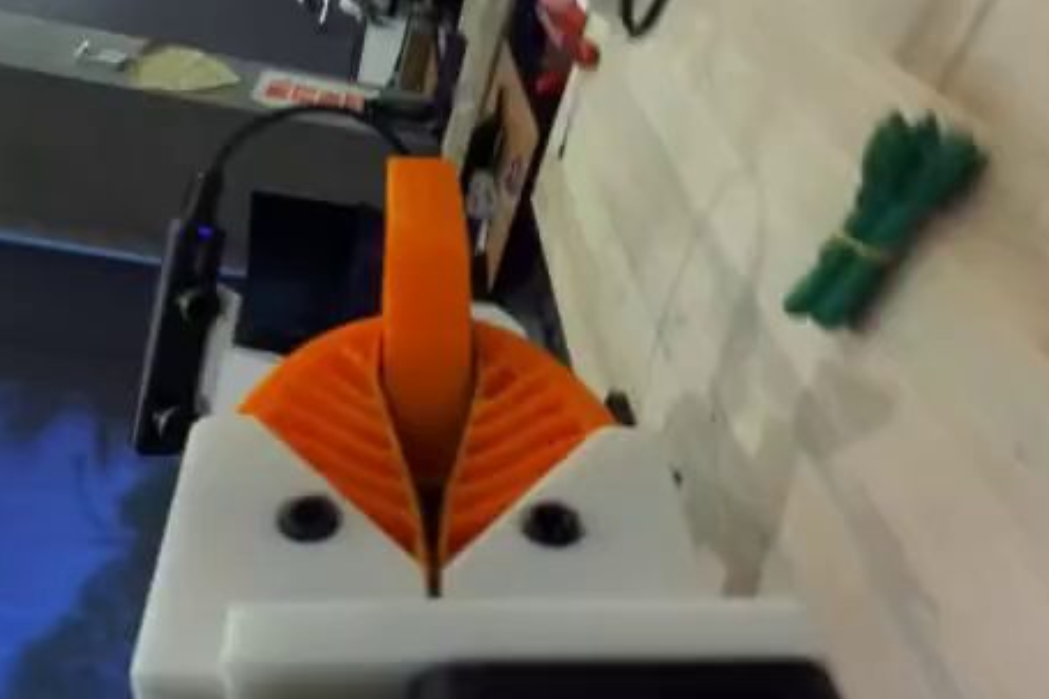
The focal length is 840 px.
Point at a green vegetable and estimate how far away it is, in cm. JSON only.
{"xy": [886, 215], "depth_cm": 32.8}
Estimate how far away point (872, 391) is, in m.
0.344
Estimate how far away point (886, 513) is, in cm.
32.3
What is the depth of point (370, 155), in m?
3.253
